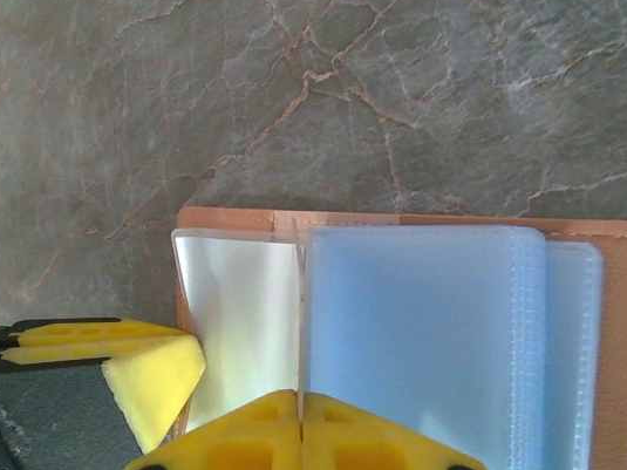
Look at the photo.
- Which of the pale sleeve at (238, 329) and the bluish sleeves at (418, 352) is the camera farther from?
- The pale sleeve
- how far away is the spot at pixel (66, 460) from the pale sleeve at (238, 329)
- Around 2.6 in
- Find the depth of the spot at pixel (66, 460).
- Around 5.3 in
- For this image, determine the depth of the spot at pixel (53, 454).
- Around 5.3 in
- How far off is the thin credit card at (301, 307) from whoever took this picture?
- Around 5.4 in
- which one closer to camera, the spot at pixel (335, 22) or the spot at pixel (179, 189)?
- The spot at pixel (335, 22)
- quick q: the spot at pixel (171, 217) farther from cam than the spot at pixel (443, 7)? Answer yes or no.
- Yes
